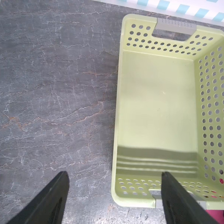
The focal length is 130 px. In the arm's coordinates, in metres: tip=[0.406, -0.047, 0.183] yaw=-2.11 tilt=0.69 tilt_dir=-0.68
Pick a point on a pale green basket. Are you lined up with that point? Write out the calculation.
Pale green basket: at (213, 97)
Where the gripper would land if lowered vertically: (103, 153)
Offset right in the picture ≈ 0.224 m
Offset up in the picture ≈ 0.104 m
Picture right, in the arm's axes = (cos(yaw), sin(yaw)) = (cos(-2.11), sin(-2.11)) = (-0.513, -0.858)
Picture up, in the arm's axes = (-sin(yaw), cos(yaw)) = (0.858, -0.513)
Move = offset right × picture right + offset up × picture up = 0.224 × (-0.513, -0.858) + 0.104 × (0.858, -0.513) = (-0.026, -0.246) m
New position = tip + move = (0.406, -0.047) + (-0.026, -0.246) = (0.380, -0.293) m
Length of the move = √((-0.026)² + (-0.246)²) = 0.247 m
Lined up (within 0.02 m)? 0.247 ≥ 0.02, so no
